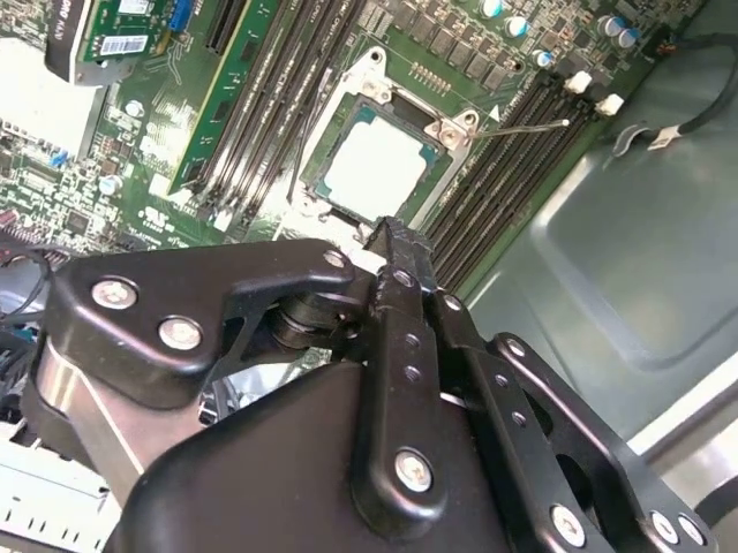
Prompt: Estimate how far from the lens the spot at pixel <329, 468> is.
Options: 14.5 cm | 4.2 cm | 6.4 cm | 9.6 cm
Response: 6.4 cm

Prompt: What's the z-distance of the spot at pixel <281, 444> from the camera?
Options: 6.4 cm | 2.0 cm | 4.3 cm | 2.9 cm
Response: 6.4 cm

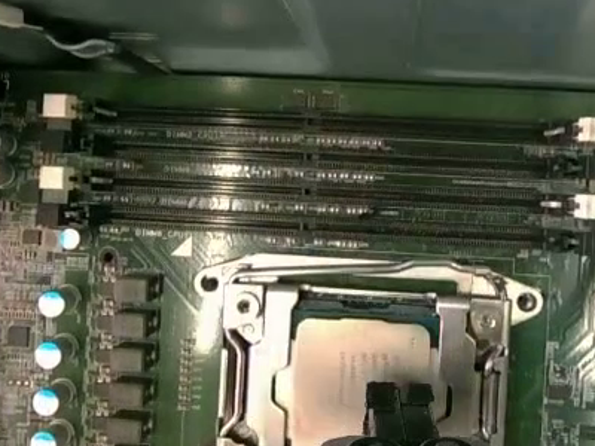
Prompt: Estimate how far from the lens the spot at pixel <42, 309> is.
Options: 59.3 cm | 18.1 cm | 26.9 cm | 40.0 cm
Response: 18.1 cm

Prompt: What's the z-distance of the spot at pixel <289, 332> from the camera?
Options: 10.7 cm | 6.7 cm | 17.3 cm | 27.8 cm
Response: 17.3 cm

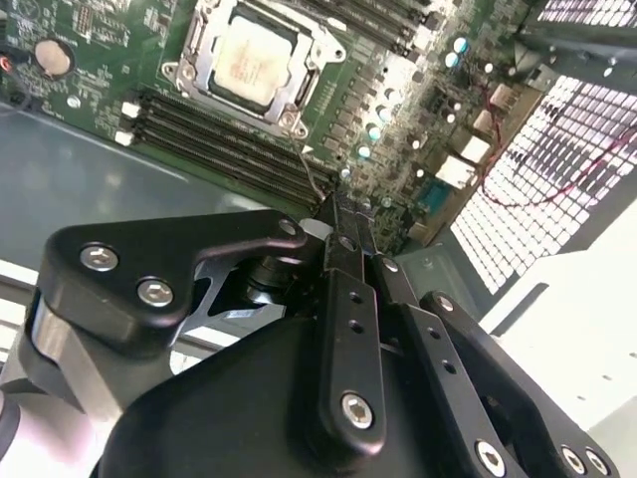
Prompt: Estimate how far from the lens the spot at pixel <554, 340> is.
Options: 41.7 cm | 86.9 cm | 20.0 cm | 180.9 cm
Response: 41.7 cm

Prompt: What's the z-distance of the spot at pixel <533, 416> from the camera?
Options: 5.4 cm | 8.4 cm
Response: 8.4 cm

